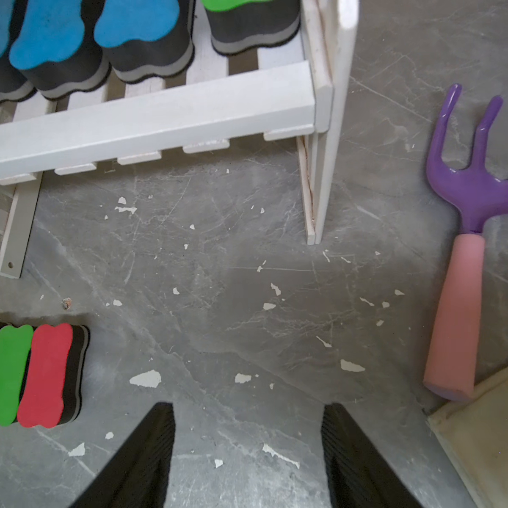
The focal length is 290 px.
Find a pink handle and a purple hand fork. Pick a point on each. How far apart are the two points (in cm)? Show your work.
Pink handle: pixel (455, 334), depth ≈ 18.1 cm
Purple hand fork: pixel (484, 196), depth ≈ 21.2 cm
Offset across the image ≈ 9.8 cm
Depth offset = 21.2 − 18.1 = 3.1 cm
Straight-line distance = √(offset across the image² + depth offset²) = √(9.8² + 3.1²) = 10.3 cm
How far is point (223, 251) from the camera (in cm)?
24.6
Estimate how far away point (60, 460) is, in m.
0.22
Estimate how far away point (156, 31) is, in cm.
11.6
